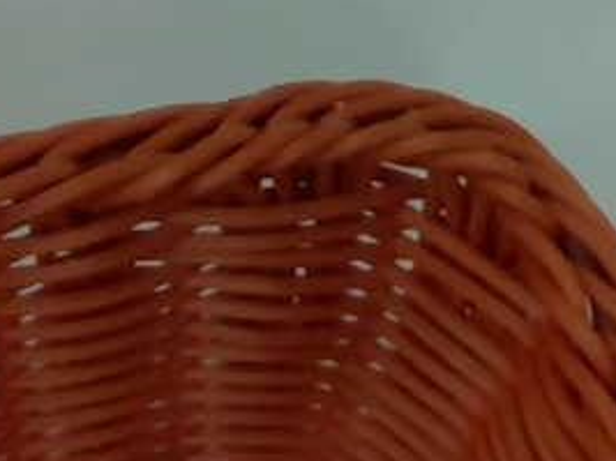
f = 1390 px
<question>How far would I have to move to get from point (x=607, y=81) to the basket at (x=333, y=422) in a straight line? (in inches) Digits only.</question>
<answer>5.6</answer>
<question>How far does the camera sit from point (x=344, y=270)? (in inches) Digits only.</question>
<answer>8.4</answer>
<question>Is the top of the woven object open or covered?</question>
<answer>Its top is open, with no cover visible over it.</answer>
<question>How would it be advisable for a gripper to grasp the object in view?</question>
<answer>Grip its braided rim gently but securely.</answer>
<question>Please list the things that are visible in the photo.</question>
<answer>A reddish-brown wicker basket and a pale surface.</answer>
